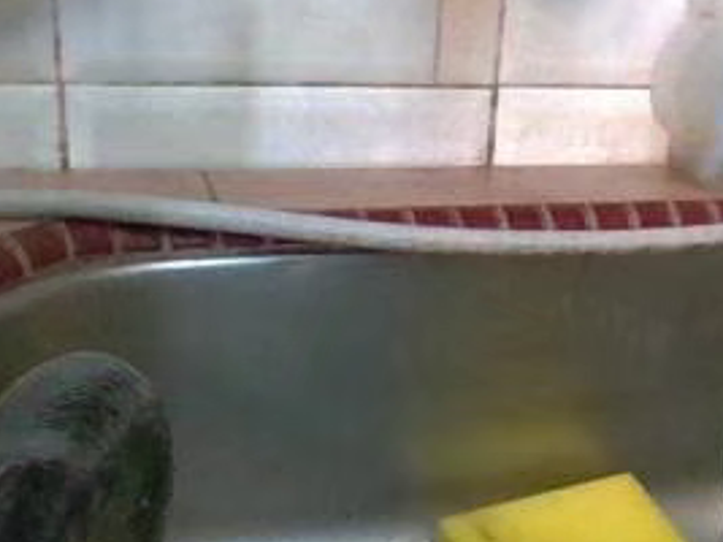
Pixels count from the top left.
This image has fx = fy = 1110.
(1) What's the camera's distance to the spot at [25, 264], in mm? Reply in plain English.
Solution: The camera is separated from the spot at [25, 264] by 369 mm.
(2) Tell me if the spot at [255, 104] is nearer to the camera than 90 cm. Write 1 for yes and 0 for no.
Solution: 1
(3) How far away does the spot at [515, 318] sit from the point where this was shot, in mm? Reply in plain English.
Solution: The spot at [515, 318] lies at roughly 430 mm from the camera.
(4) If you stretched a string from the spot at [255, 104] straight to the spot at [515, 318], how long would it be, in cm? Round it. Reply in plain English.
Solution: Taking depth into account, the spot at [255, 104] and the spot at [515, 318] are 14 cm apart.
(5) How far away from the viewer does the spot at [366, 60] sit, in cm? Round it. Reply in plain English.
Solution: The estimated depth of the spot at [366, 60] from the camera is 47 cm.
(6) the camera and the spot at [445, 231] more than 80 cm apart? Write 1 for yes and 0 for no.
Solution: 0
